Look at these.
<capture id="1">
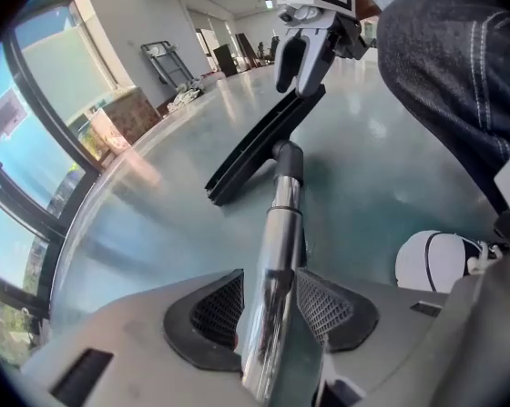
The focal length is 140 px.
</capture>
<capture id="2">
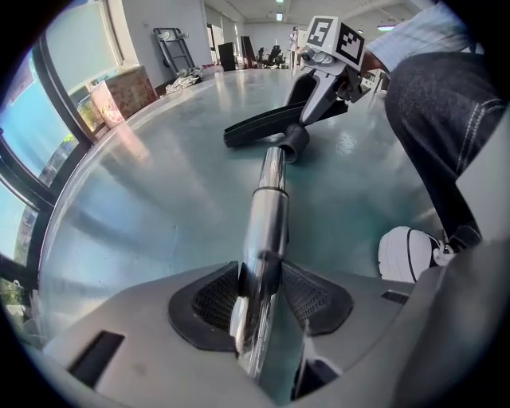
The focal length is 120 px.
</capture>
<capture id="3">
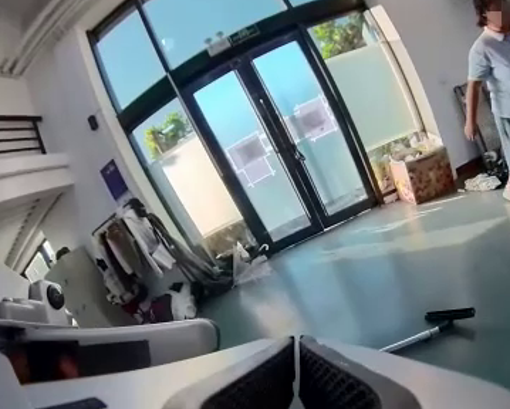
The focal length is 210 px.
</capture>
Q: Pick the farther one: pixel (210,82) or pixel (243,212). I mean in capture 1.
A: Pixel (210,82)
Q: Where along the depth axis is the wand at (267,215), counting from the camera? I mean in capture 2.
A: Approx. 112 millimeters
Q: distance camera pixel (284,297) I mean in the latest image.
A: Approx. 1716 millimeters
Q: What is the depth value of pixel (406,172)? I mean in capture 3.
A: Approx. 1926 millimeters
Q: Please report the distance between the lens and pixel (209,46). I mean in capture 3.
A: Approx. 2391 millimeters
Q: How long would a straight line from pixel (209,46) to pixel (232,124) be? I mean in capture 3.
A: Approx. 1016 millimeters
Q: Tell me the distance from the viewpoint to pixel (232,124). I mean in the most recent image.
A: Approx. 2598 millimeters
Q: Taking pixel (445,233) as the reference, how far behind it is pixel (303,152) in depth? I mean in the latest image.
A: Approx. 1275 millimeters
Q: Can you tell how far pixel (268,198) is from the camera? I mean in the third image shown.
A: Approx. 2697 millimeters
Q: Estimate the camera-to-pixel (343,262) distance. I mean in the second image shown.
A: Approx. 124 millimeters
